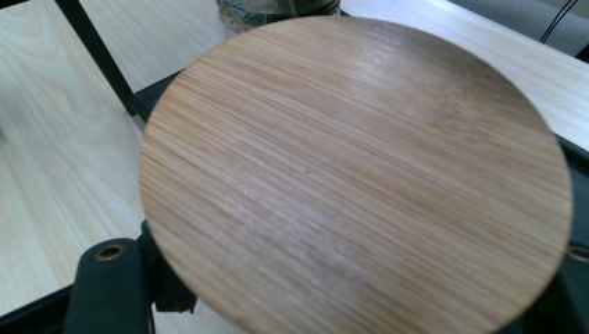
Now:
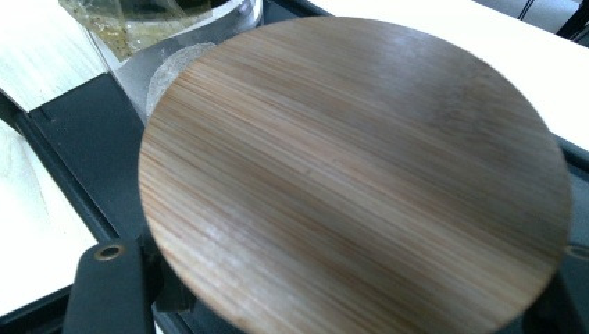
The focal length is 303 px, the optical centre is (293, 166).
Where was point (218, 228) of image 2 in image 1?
moved
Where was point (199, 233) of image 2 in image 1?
moved
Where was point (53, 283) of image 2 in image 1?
hidden
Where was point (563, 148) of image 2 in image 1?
[564, 147]
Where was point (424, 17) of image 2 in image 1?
[451, 34]
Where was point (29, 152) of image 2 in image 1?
[132, 124]
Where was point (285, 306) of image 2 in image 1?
moved
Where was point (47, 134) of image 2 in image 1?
[150, 110]
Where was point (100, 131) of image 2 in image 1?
hidden
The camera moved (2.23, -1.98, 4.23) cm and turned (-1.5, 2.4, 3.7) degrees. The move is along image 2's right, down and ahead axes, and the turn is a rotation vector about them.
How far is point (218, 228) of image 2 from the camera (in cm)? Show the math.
Match in image 1: it moved, so can't triangulate
Depth by eye ≈ 6.1 cm
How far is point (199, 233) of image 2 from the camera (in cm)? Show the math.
Match in image 1: it moved, so can't triangulate
Depth by eye ≈ 6.0 cm
